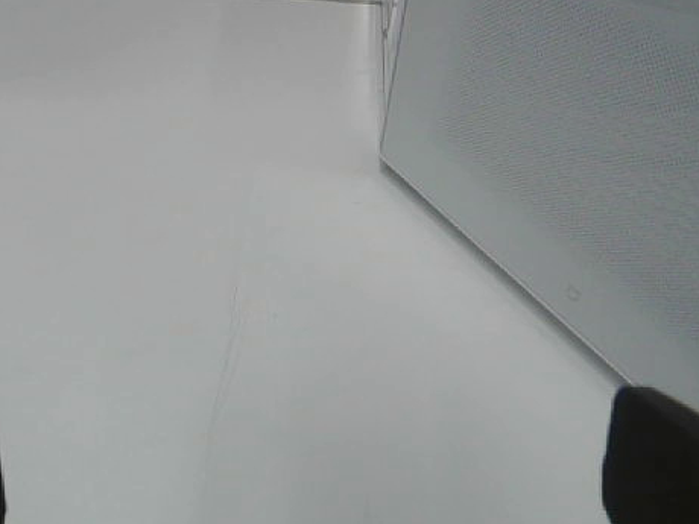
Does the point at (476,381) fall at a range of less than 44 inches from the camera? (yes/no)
Yes
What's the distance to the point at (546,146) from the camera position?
~17.0 inches
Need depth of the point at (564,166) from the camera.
~16.8 inches
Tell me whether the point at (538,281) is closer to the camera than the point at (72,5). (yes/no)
Yes
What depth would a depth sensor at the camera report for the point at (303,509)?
~15.1 inches
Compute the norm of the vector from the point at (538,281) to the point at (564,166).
~3.4 inches
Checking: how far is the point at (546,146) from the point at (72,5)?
~19.4 inches
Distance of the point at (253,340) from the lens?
~17.9 inches
